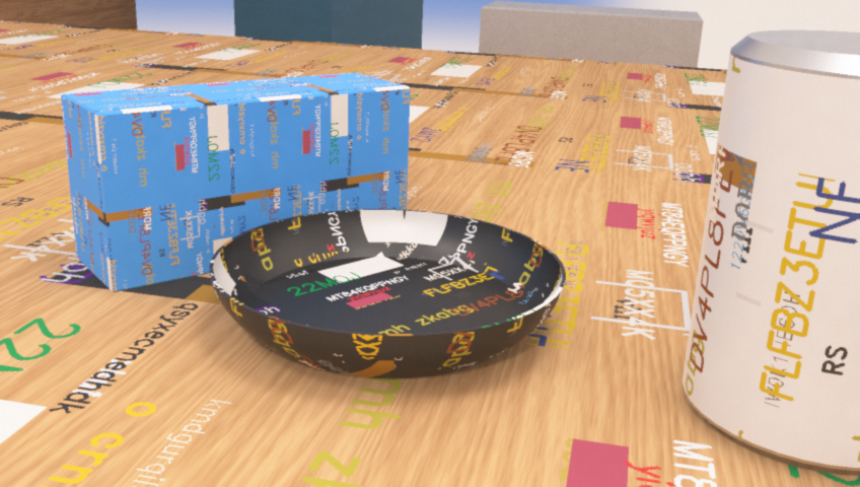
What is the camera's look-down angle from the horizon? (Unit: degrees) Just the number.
19
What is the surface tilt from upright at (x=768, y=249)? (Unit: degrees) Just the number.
0
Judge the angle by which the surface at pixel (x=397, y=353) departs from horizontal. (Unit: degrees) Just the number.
65
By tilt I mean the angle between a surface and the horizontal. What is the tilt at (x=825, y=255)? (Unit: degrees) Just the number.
90
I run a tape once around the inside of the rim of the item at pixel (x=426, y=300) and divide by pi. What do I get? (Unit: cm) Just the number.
12
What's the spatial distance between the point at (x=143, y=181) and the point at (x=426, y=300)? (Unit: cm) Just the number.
11
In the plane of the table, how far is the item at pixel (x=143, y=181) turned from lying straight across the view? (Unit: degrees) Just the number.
37
